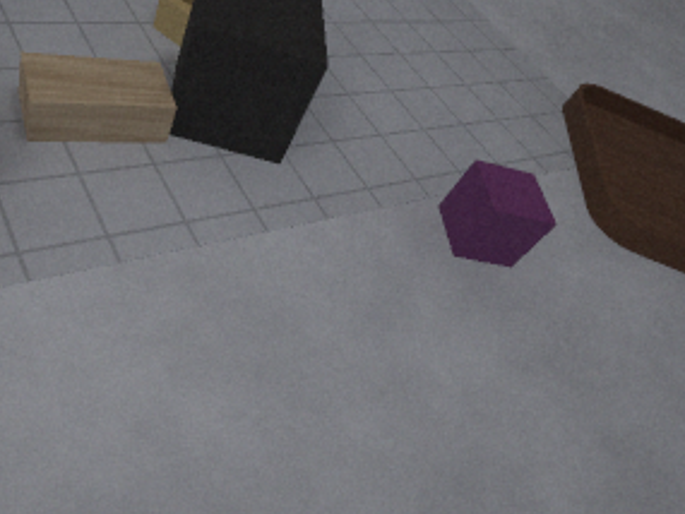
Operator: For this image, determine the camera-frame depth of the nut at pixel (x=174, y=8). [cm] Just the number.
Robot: 32.3
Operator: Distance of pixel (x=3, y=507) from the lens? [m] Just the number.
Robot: 0.164
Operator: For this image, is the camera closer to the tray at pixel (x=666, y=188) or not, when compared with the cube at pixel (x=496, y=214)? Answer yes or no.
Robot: No.
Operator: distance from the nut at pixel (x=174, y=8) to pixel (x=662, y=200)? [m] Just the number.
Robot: 0.329
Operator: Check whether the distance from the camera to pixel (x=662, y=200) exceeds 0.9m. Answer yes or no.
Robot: No.
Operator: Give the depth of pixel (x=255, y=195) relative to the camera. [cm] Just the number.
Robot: 28.8
